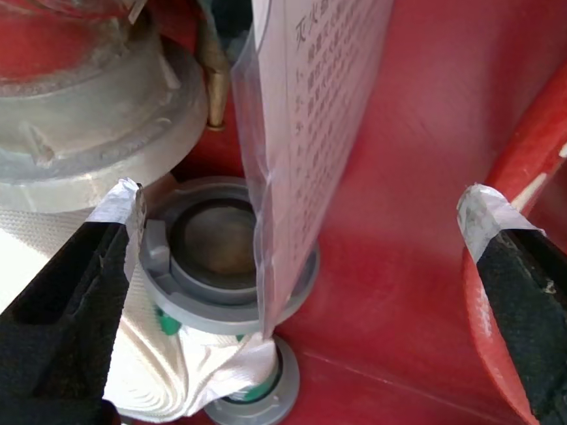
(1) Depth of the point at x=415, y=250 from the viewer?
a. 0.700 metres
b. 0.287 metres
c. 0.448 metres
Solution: b
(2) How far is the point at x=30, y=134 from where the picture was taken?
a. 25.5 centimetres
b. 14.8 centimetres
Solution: b
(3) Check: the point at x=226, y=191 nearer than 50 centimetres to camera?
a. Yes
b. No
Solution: a
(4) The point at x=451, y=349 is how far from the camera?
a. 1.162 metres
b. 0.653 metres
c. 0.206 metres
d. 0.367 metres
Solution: d
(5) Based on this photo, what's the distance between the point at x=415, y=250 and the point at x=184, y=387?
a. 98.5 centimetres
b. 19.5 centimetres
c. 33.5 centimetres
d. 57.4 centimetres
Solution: b
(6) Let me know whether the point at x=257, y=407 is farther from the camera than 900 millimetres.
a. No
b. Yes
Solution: a
